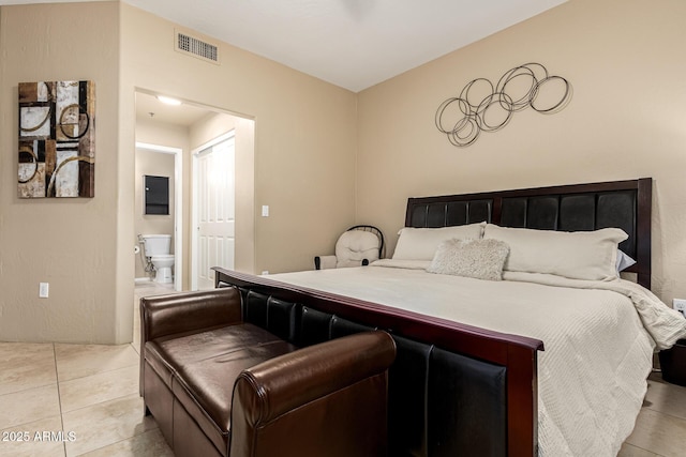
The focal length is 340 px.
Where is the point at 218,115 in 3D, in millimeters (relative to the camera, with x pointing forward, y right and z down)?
(4430, -1627, -1481)

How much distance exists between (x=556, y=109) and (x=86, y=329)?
166 inches

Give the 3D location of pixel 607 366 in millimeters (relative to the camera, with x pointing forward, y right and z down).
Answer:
(1337, 1039, 544)

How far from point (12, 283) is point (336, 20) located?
346 cm

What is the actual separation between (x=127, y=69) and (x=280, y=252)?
7.03 ft

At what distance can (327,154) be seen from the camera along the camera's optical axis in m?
4.17

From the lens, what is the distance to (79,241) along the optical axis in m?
2.79

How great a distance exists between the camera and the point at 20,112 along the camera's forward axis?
275cm

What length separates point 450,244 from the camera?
2504 millimetres

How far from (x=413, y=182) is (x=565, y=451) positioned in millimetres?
3025

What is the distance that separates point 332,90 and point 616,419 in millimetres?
4007

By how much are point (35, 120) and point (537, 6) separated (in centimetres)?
414

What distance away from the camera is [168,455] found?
146 centimetres

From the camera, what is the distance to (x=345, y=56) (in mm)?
3545

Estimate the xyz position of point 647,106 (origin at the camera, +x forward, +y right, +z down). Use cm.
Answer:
(231, 207, -83)

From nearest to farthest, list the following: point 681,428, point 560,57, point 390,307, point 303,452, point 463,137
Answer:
point 303,452 < point 390,307 < point 681,428 < point 560,57 < point 463,137

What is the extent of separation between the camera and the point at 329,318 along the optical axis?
1.50m

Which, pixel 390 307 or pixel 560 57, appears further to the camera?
pixel 560 57

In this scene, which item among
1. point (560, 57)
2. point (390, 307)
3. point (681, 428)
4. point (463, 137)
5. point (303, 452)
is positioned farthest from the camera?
point (463, 137)

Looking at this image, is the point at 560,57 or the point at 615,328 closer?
the point at 615,328

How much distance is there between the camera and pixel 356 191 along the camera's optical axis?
4461mm

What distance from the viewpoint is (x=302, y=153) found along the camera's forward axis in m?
3.95

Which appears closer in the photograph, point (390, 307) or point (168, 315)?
point (390, 307)
